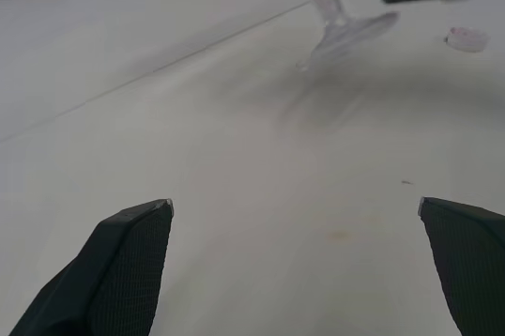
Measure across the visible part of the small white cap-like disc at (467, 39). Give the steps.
True span ≈ 4.7 cm
Edge pixels: (445, 37), (487, 42)
Span in the image = √((487 − 445)² + (42 − 37)²) = 42 px
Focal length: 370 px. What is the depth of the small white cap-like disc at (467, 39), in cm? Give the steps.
Depth = focal length × true span / span in the image = 370 × 4.7 / 42 = 41.4 cm
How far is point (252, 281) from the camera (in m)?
0.170
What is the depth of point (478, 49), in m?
0.384
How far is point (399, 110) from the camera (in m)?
0.286
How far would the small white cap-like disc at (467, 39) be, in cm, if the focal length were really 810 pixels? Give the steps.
Depth = focal length × true span / span in the image = 810 × 4.7 / 42 = 90.6 cm
